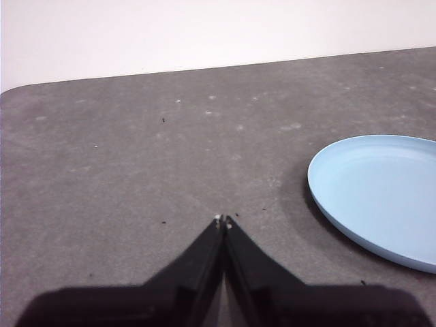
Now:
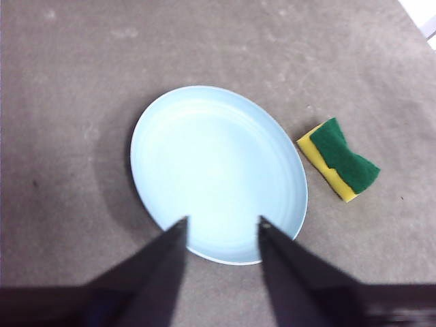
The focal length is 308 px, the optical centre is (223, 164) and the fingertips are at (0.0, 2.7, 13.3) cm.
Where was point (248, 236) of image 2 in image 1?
out of view
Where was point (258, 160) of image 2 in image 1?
out of view
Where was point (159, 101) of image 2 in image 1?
[327, 149]
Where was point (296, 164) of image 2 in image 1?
out of view
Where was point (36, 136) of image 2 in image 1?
[236, 187]
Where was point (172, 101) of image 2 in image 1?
[339, 150]
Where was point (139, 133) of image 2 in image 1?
[313, 173]
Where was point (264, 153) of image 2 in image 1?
out of view
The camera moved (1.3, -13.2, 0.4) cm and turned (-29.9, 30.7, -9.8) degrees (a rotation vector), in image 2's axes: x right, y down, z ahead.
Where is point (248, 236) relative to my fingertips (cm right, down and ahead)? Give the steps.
In image 1: out of view, so can't triangulate
Estimated depth: about 31.7 cm
Right of the camera = (x - centre x) * depth / focal length = (248 - 223) * 31.7 / 308 = 2.6 cm
Down from the camera = (y - centre y) * depth / focal length = (236 - 164) * 31.7 / 308 = 7.4 cm
Offset = (right, down, depth) - fingertips = (2.6, 7.4, 31.7) - (0.0, 2.7, 13.3) = (2.6, 4.7, 18.4) cm
Between the fingers? no
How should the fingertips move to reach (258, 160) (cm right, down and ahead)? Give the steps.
In image 1: out of view, so can't triangulate
Estimated depth: about 36.9 cm
Right of the camera = (x - centre x) * depth / focal length = (258 - 223) * 36.9 / 308 = 4.2 cm
Down from the camera = (y - centre y) * depth / focal length = (160 - 164) * 36.9 / 308 = -0.5 cm
Offset = (right, down, depth) - fingertips = (4.2, -0.5, 36.9) - (0.0, 2.7, 13.3) = (4.2, -3.2, 23.6) cm
Between the fingers? no
